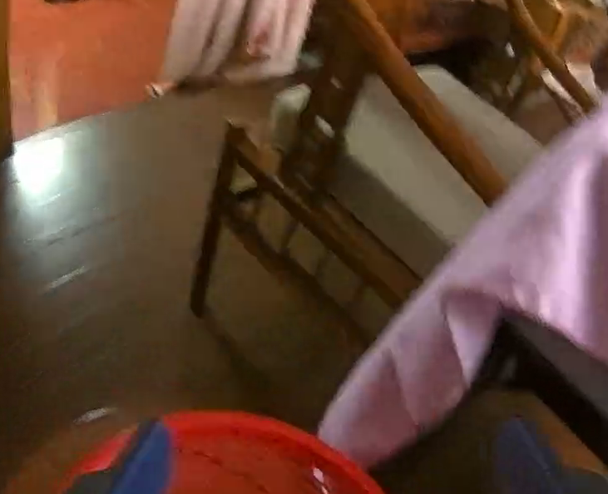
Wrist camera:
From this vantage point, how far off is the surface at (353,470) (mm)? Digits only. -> 276
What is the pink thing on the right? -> A piece of draped fabric
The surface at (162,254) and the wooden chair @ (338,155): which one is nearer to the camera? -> wooden chair @ (338,155)
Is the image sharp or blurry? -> Blurry
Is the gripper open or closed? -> The gripper is open, with its two fingers wide apart.
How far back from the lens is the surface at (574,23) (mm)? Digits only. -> 1470
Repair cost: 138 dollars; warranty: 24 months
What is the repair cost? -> The repair cost is 138 dollars.
